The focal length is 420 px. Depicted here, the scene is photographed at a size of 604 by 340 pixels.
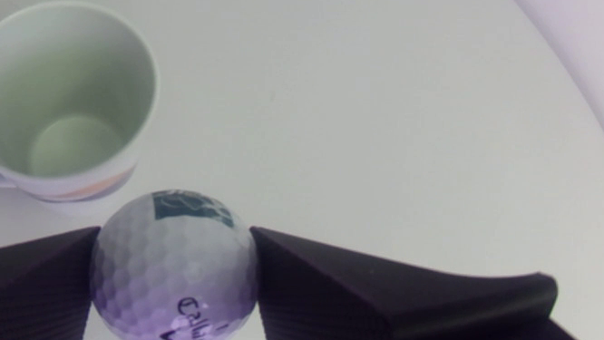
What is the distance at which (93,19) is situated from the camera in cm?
15.1

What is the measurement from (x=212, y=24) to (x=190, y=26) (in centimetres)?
1.7

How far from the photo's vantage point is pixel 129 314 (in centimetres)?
10.3

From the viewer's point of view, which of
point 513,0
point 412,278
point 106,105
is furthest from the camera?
point 513,0

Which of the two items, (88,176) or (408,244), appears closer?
(88,176)

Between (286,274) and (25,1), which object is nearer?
(286,274)

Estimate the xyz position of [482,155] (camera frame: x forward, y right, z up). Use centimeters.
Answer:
(35.1, 16.5, 0.9)

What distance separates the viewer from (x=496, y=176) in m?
0.351

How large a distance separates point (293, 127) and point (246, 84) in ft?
0.143

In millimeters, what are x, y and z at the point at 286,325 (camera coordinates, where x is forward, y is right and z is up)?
(103, -2, -40)

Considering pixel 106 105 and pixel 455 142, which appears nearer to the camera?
pixel 106 105

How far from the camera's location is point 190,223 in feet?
0.364

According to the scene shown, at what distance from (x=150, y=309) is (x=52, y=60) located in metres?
0.134

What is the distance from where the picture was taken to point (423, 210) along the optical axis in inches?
12.01

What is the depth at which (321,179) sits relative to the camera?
0.915 feet

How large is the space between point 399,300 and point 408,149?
25.9 cm

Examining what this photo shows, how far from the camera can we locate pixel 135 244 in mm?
105

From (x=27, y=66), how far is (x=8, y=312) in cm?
14.4

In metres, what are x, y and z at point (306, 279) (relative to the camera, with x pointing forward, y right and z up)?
(0.091, 0.002, -0.024)

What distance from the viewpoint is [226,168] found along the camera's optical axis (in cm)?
25.5

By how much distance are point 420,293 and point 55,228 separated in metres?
0.205

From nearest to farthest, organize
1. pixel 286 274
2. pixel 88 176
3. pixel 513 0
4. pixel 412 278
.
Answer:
pixel 412 278 → pixel 286 274 → pixel 88 176 → pixel 513 0

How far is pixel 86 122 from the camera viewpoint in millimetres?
217
